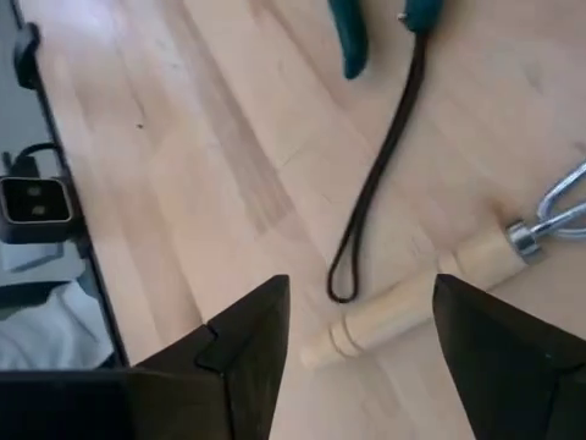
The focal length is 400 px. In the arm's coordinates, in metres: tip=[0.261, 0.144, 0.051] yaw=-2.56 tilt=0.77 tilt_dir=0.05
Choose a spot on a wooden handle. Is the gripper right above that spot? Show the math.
Wooden handle: pixel (484, 262)
Where the gripper would land: (436, 274)
Error right in the picture ≈ 0.018 m
Error up in the picture ≈ 0.005 m
Picture right, in the arm's axes = (cos(yaw), sin(yaw)) = (cos(-2.56), sin(-2.56)) = (-0.836, -0.549)
Picture up, in the arm's axes = (-sin(yaw), cos(yaw)) = (0.549, -0.836)
Move = error right · picture right + error up · picture up = 0.018 · (-0.836, -0.549) + 0.005 · (0.549, -0.836) = (-0.012, -0.014) m
Target = tip + move = (0.261, 0.144) + (-0.012, -0.014) = (0.249, 0.130) m
Length of the move = √((-0.012)² + (-0.014)²) = 0.018 m
Lined up (within 0.02 m)? 0.018 < 0.02, so yes
